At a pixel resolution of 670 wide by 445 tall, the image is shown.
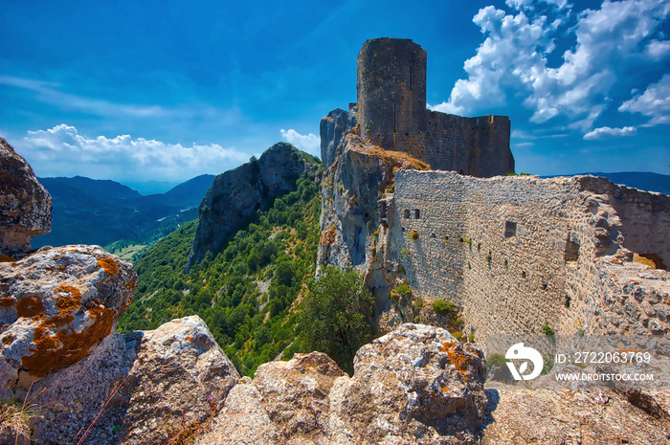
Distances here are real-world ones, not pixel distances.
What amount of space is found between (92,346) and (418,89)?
2064cm

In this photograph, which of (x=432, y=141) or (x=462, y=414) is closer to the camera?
(x=462, y=414)

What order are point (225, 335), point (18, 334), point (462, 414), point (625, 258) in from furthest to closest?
1. point (225, 335)
2. point (625, 258)
3. point (462, 414)
4. point (18, 334)

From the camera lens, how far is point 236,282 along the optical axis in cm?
4669

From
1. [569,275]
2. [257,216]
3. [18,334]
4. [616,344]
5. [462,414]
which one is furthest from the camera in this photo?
[257,216]

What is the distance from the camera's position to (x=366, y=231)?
20.7 m

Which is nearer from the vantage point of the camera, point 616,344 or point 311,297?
point 616,344

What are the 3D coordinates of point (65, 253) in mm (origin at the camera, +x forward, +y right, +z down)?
(3928, -3414, 388)

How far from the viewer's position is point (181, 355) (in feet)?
13.7

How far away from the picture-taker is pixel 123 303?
422 cm

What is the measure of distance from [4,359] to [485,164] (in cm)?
2435

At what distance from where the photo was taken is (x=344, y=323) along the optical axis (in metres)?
17.1

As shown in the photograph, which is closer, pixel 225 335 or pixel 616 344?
pixel 616 344

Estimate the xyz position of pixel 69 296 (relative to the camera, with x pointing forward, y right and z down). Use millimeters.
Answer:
(3484, -2986, 828)

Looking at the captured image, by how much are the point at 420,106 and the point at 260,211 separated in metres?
55.1

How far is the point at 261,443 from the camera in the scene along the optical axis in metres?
3.43

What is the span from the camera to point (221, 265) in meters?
58.7

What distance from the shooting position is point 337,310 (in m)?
18.1

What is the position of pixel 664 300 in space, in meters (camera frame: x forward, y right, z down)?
(4.60, 4.89, 1.16)

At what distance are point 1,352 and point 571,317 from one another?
9426 mm

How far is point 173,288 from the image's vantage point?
199ft

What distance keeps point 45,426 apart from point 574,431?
18.4ft

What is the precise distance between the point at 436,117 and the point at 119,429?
21.3 m
